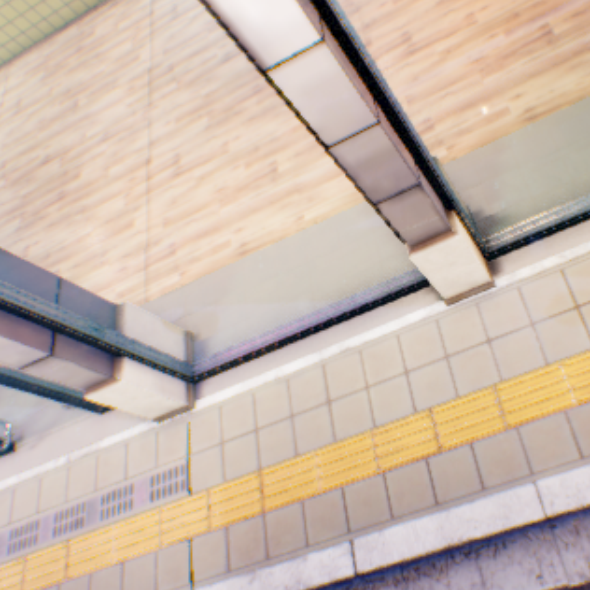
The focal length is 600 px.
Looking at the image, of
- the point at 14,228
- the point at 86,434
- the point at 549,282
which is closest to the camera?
the point at 549,282

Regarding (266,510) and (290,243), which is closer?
(266,510)

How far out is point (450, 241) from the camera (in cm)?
388

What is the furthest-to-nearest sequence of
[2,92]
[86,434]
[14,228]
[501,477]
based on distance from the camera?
[2,92], [14,228], [86,434], [501,477]

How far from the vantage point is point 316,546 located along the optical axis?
4416 mm

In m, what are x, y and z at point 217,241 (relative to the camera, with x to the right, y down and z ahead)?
(-0.73, -0.55, 6.41)

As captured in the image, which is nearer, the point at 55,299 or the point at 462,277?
the point at 462,277

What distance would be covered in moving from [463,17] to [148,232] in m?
4.13

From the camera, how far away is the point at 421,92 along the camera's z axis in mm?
5721

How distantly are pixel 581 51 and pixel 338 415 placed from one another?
3.79 metres

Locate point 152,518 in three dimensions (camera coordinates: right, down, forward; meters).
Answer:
(-1.13, 1.86, 5.36)

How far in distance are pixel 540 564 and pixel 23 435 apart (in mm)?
5247

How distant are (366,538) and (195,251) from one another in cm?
352

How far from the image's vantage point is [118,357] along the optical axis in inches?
202

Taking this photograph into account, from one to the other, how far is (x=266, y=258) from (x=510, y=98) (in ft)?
8.98

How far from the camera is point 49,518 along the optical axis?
19.8ft

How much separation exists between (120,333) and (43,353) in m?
0.74

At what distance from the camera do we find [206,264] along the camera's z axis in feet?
20.8

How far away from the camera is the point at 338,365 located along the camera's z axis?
4942mm

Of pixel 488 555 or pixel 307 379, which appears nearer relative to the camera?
pixel 488 555

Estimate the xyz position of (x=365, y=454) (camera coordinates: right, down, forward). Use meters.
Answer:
(0.56, 1.20, 4.49)

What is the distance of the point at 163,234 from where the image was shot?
22.8ft

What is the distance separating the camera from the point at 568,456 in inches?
144
